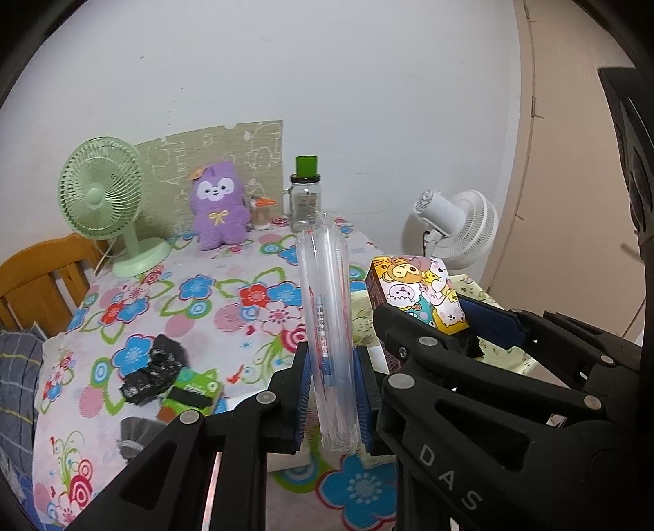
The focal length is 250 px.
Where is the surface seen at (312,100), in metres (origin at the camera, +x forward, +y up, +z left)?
(0.556, 0.510, 0.049)

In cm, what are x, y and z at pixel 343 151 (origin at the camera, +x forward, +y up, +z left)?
(67.7, 40.1, -4.1)

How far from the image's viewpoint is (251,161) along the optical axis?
603mm

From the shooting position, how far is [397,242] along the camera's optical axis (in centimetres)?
94.7

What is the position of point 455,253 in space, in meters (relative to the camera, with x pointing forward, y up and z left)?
(0.728, 0.101, -0.401)

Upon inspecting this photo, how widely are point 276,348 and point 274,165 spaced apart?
1.731ft

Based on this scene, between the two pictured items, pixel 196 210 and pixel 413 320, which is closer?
pixel 413 320

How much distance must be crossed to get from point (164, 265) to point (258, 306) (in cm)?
29.8

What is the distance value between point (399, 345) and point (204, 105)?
2.299 feet

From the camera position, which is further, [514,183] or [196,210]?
[514,183]

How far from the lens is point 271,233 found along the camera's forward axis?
0.624 m

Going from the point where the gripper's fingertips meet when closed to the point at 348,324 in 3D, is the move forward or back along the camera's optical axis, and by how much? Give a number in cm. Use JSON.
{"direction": "back", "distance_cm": 2.8}

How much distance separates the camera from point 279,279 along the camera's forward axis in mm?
460

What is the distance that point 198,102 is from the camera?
45.0 centimetres

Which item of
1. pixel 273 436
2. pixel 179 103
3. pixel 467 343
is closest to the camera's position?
pixel 273 436

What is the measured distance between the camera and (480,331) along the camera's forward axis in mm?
121

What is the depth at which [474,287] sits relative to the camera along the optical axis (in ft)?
0.943

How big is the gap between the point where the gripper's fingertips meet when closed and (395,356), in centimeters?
3.7

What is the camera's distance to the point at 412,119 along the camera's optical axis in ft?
2.209

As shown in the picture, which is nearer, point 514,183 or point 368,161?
point 368,161

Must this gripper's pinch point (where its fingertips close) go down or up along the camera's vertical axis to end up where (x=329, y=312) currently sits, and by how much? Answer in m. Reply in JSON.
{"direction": "up", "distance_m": 0.024}

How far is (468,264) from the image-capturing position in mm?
727

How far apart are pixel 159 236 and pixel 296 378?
0.737 m

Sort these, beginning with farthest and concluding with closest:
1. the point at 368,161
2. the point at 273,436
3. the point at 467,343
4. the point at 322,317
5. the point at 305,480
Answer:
the point at 368,161
the point at 305,480
the point at 467,343
the point at 322,317
the point at 273,436

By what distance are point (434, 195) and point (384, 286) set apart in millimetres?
683

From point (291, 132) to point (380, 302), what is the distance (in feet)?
2.109

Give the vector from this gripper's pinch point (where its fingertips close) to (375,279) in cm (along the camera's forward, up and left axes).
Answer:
(1.4, 3.8, -2.6)
